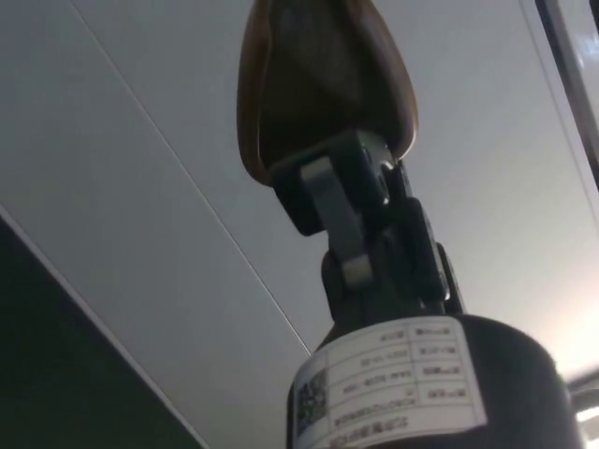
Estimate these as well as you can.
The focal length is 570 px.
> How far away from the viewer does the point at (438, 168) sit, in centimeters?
131.5 cm, roughly.
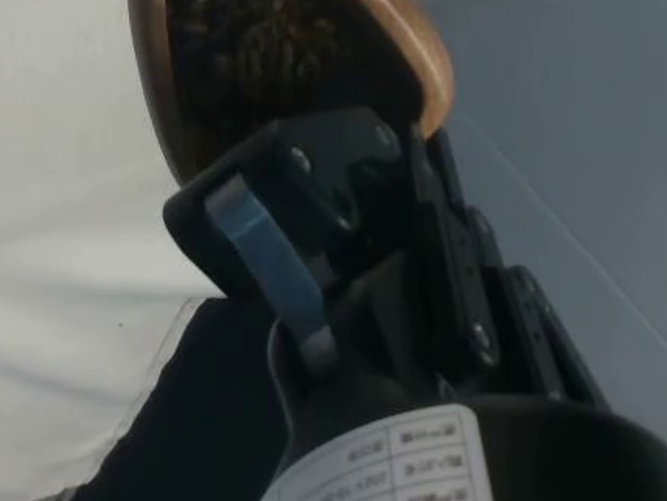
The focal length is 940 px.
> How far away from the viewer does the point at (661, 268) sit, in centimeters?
114.3 cm, roughly.
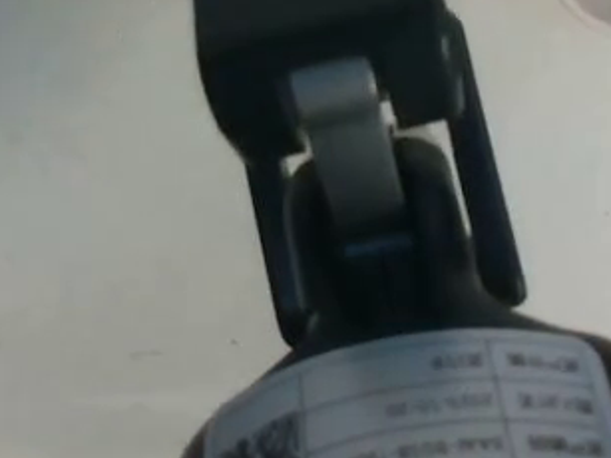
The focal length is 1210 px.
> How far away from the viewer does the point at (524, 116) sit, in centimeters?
45.0 cm, roughly.
